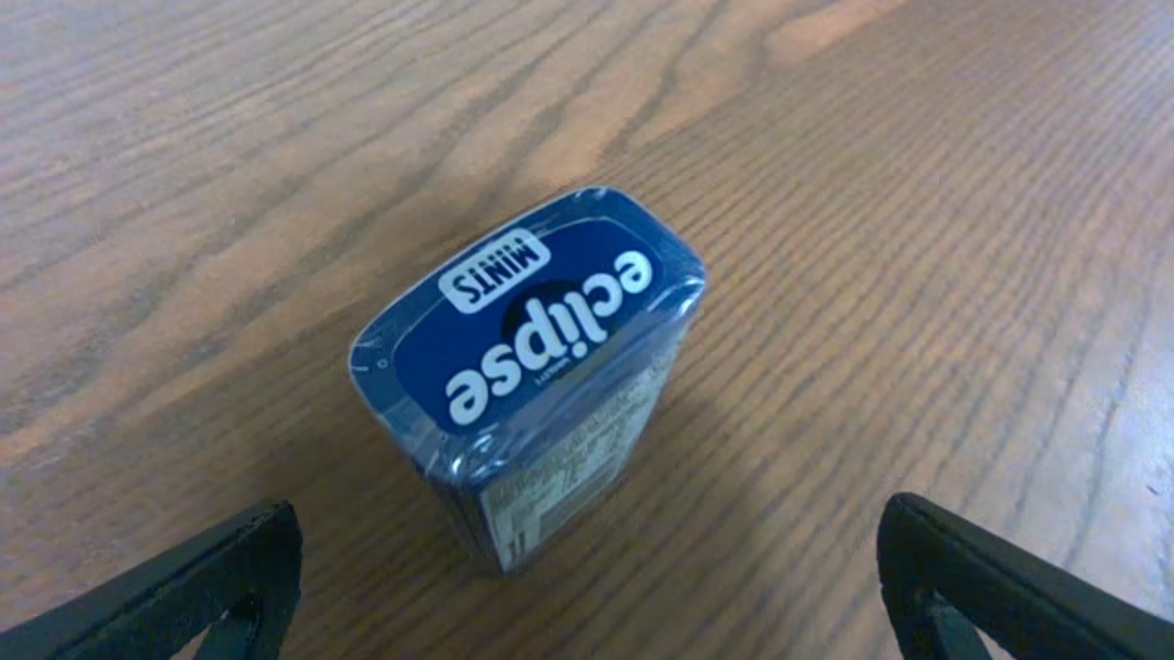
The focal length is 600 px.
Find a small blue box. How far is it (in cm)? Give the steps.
Pixel: (510, 363)
Opposite edges: (416, 469), (675, 237)
Size in the image = sqrt((675 - 416)^2 + (469 - 237)^2) = 348 px
Real size ≈ 3.9 cm
Distance from the camera = focal length * real size / size in the image = 600 * 3.9 / 348 = 6.7 cm
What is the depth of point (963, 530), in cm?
7.9
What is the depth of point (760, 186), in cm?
18.2
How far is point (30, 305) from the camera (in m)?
0.146
